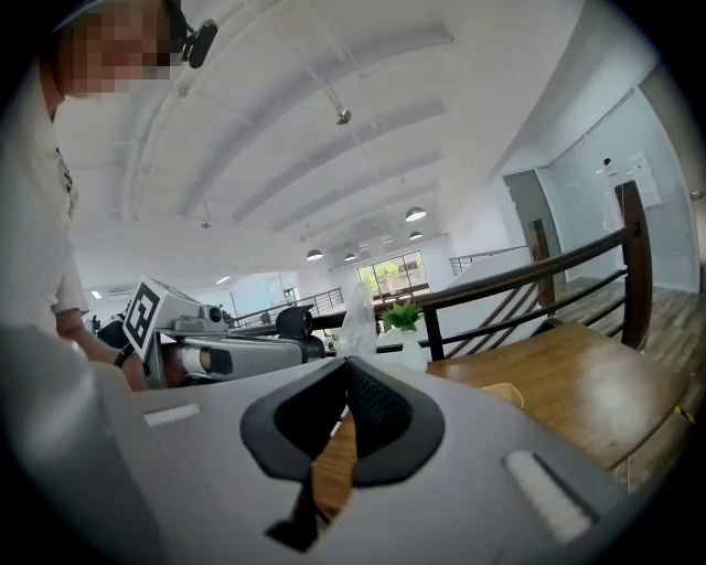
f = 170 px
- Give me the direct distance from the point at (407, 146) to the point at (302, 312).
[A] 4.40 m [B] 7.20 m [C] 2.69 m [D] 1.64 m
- A
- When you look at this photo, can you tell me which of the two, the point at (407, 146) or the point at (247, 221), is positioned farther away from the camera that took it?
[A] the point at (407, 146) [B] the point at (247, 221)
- B
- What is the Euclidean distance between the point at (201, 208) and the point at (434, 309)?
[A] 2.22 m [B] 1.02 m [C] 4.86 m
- C
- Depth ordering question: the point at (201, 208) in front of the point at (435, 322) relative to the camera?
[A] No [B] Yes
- A
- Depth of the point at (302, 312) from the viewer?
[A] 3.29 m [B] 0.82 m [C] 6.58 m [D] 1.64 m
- B
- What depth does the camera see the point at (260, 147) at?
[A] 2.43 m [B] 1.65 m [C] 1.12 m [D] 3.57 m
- A
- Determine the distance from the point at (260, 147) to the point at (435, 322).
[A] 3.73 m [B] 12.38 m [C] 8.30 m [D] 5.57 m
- A
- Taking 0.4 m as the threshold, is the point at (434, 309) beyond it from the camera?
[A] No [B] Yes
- B
